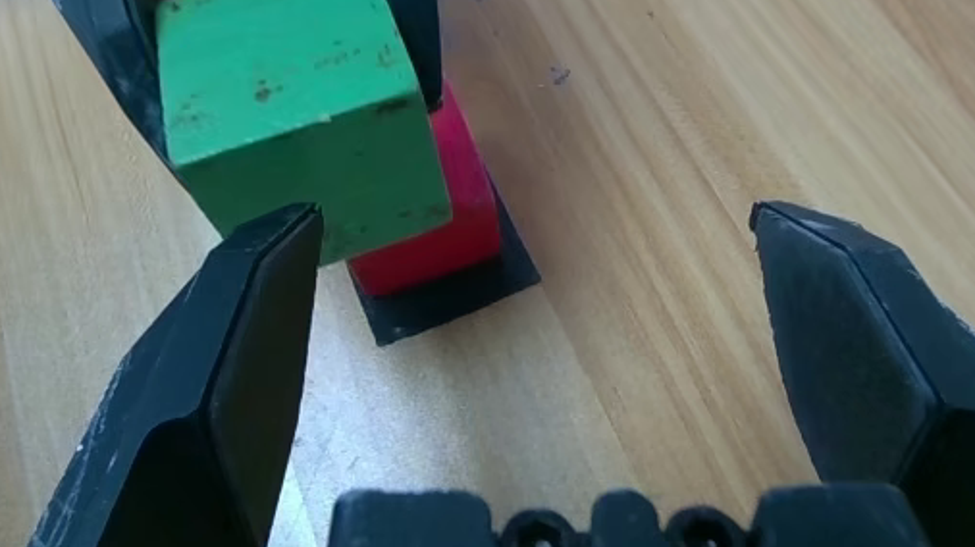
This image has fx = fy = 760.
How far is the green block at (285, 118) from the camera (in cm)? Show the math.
Physical span ~ 4.1 cm
Edges: (168, 155), (416, 78)
Apparent span = sqrt((416 - 168)**2 + (155 - 78)**2) = 260 px
Distance = focal length * physical span / apparent span = 760 * 4.1 / 260 = 12.0 cm
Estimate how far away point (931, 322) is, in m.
0.085
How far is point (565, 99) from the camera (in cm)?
24.4
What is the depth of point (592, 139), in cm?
23.7
